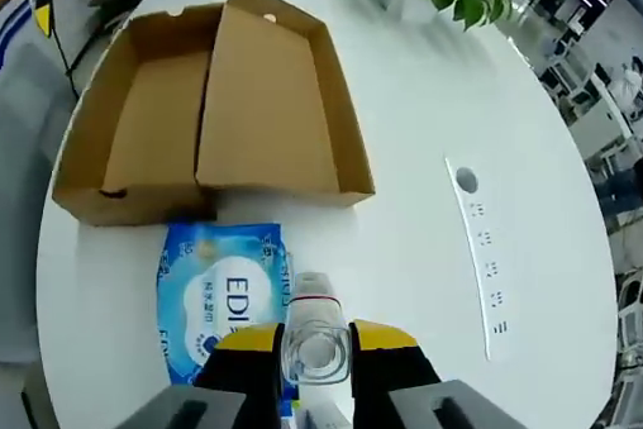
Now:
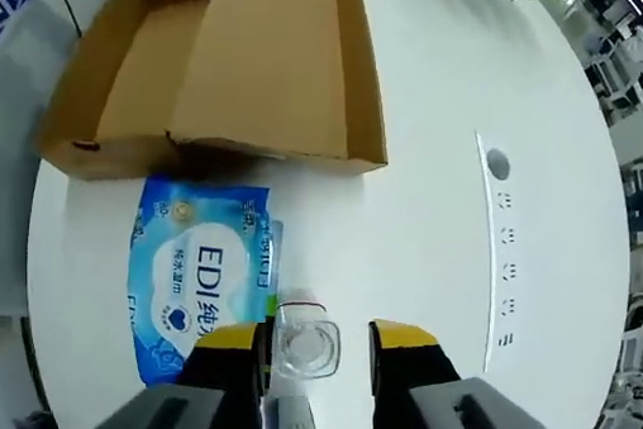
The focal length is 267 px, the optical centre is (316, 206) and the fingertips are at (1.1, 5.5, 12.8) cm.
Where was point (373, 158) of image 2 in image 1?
[362, 190]
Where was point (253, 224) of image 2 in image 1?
[271, 255]
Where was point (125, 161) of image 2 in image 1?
[142, 207]
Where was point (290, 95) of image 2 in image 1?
[288, 142]
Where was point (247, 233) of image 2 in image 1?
[266, 263]
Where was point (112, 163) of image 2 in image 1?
[129, 210]
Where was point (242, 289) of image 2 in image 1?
[268, 310]
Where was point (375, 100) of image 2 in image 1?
[357, 139]
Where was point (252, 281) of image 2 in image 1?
[277, 302]
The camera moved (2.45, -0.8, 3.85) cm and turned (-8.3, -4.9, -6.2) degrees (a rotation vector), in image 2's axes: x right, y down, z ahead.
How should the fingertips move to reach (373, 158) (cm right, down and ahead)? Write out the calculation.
Match in image 1: (362, 190)
Lens distortion: small
Without the rotation = (362, 190) rotated by (8.3, 4.9, 6.2) degrees = (391, 157)
Parallax in x = 391 - 373 = 18 px
Pixels from centre = 391 - 316 = 75 px
Depth = (focal length * move right - pixels from centre * move ahead) / parallax = (267 * 2.45 - 75 * 3.85) / 18 = (654.15 - 288.75) / 18 = 365.4 / 18 = 20.3 cm
Right of the camera ≈ 4.5 cm
Down from the camera ≈ -3.7 cm
From the fingertips = (right, down, depth) - fingertips = (4.5, -3.7, 20.3) - (1.1, 5.5, 12.8) = (3.4, -9.2, 7.5) cm
Between the fingers? no
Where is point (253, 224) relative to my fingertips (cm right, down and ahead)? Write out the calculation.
Match in image 1: (271, 255)
Lens distortion: small
Without the rotation = (271, 255) rotated by (8.3, 4.9, 6.2) degrees = (292, 212)
Parallax in x = 292 - 253 = 39 px
Pixels from centre = 292 - 316 = -24 px
Depth = (focal length * move right - pixels from centre * move ahead) / parallax = (267 * 2.45 - (-24) * 3.85) / 39 = (654.15 - (-92.4)) / 39 = 746.55 / 39 = 19.1 cm
Right of the camera = (x - centre x) * depth / focal length = (253 - 316) * 19.1 / 267 = -4.5 cm
Down from the camera = (y - centre y) * depth / focal length = (224 - 206) * 19.1 / 267 = 1.3 cm
From the fingertips = (right, down, depth) - fingertips = (-4.5, 1.3, 19.1) - (1.1, 5.5, 12.8) = (-5.6, -4.2, 6.3) cm
Between the fingers? no
